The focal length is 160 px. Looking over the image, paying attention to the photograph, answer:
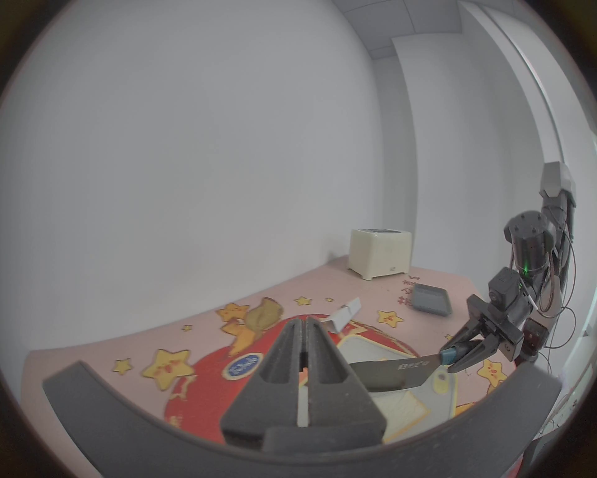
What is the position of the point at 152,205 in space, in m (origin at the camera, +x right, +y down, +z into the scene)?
(-0.276, -0.061, 0.240)

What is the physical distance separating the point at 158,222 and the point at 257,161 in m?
0.26

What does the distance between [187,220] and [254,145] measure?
0.23m

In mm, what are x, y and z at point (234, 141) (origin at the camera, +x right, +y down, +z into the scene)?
(-146, -220, 325)

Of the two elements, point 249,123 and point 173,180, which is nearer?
point 173,180

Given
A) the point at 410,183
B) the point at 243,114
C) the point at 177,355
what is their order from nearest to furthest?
1. the point at 177,355
2. the point at 243,114
3. the point at 410,183

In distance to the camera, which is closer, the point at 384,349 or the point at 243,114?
the point at 384,349

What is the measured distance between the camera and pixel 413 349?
0.830 ft

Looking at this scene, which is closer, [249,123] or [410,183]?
[249,123]

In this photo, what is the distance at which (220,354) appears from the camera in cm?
26.4

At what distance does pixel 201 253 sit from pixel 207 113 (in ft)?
1.03

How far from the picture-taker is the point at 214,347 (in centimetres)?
27.3

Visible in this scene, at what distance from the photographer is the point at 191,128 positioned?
0.26 meters

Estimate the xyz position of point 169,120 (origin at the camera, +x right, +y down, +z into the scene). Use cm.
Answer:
(-26.3, -24.0, 23.0)

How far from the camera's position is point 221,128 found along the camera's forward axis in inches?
11.93

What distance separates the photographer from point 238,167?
33.6 cm

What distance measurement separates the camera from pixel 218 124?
29.7cm

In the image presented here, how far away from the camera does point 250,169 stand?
357 mm

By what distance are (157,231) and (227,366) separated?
0.943 feet

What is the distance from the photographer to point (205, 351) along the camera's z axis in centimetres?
26.2

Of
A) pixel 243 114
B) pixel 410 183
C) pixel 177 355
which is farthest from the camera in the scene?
pixel 410 183

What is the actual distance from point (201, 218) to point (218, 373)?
0.30 metres

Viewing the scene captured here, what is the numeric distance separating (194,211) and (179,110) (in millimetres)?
225
